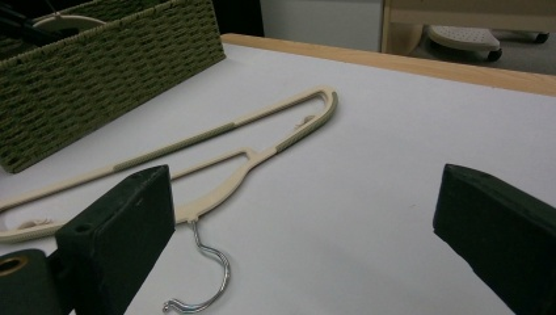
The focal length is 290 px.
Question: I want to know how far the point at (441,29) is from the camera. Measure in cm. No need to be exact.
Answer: about 162 centimetres

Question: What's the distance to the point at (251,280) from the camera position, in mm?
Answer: about 207 millimetres

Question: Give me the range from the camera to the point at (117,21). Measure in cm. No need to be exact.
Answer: about 39 centimetres

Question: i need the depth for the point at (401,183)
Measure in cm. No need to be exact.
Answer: about 25 centimetres

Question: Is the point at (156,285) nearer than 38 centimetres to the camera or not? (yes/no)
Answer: yes

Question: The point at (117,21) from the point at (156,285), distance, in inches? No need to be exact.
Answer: about 14 inches

